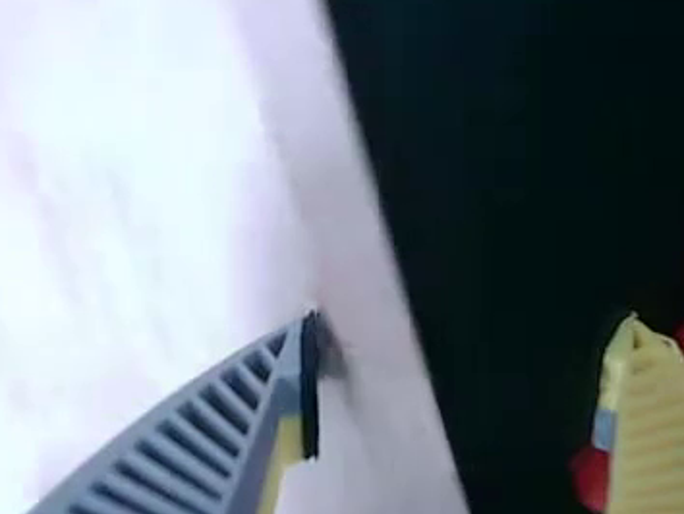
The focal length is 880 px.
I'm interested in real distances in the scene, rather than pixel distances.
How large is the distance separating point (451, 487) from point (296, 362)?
44 millimetres

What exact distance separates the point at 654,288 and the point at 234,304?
0.215 feet

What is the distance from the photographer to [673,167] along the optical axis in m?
0.131

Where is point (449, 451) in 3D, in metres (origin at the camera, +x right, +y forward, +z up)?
(0.017, 0.143, -0.031)

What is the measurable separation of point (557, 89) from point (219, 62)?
0.160 ft

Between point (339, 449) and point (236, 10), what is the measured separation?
70mm

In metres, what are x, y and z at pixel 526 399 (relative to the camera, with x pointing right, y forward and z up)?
(0.030, 0.145, -0.023)

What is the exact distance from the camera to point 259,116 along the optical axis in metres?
0.123

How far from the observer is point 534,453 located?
149 millimetres

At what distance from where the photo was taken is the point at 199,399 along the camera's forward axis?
4.28 inches

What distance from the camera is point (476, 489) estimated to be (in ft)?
0.496

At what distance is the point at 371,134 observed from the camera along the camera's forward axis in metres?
0.127

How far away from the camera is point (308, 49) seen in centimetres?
12.1

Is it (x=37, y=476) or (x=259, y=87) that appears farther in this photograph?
(x=37, y=476)

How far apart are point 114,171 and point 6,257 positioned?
21 mm

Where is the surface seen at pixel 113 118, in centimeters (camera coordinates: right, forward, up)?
(-3.2, 12.3, 1.9)

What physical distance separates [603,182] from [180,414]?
0.071 meters

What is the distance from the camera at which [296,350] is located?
11.9 centimetres

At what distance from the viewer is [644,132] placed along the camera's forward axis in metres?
0.130
